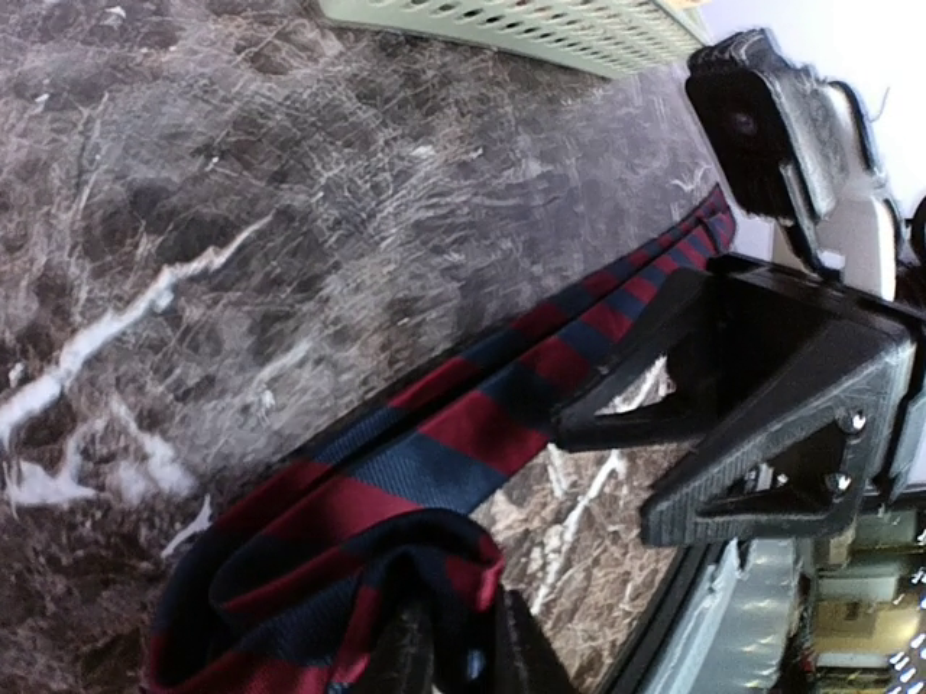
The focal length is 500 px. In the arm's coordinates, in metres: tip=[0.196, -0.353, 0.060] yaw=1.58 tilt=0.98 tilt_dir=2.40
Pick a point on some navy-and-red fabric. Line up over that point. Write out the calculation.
Navy-and-red fabric: pixel (278, 603)
Spot straight below the gripper: (344, 576)
Gap right in the picture ≈ -0.028 m
Gap up in the picture ≈ 0.000 m
Picture right, in the arm's axes = (cos(yaw), sin(yaw)) = (cos(1.58), sin(1.58)) = (-0.009, 1.000)
Picture up, in the arm's axes = (-sin(yaw), cos(yaw)) = (-1.000, -0.009)
Move = gap right * picture right + gap up * picture up = -0.028 * (-0.009, 1.000) + 0.000 * (-1.000, -0.009) = (0.000, -0.028) m
Goal = tip + move = (0.196, -0.353) + (0.000, -0.028) = (0.196, -0.381) m
Length of the move = sqrt(0.000^2 + (-0.028)^2) = 0.028 m
Lined up already (within 0.02 m)? 0.028 >= 0.02, so no
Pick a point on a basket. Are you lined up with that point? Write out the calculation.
Basket: pixel (602, 36)
Spot straight below the gripper: (344, 576)
Gap right in the picture ≈ 0.110 m
Gap up in the picture ≈ 0.243 m
Picture right, in the arm's axes = (cos(yaw), sin(yaw)) = (cos(1.58), sin(1.58)) = (-0.009, 1.000)
Picture up, in the arm's axes = (-sin(yaw), cos(yaw)) = (-1.000, -0.009)
Move = gap right * picture right + gap up * picture up = 0.110 * (-0.009, 1.000) + 0.243 * (-1.000, -0.009) = (-0.244, 0.108) m
Goal = tip + move = (0.196, -0.353) + (-0.244, 0.108) = (-0.048, -0.245) m
Length of the move = sqrt((-0.244)^2 + 0.108^2) = 0.267 m
Lined up (within 0.02 m)? 0.267 >= 0.02, so no
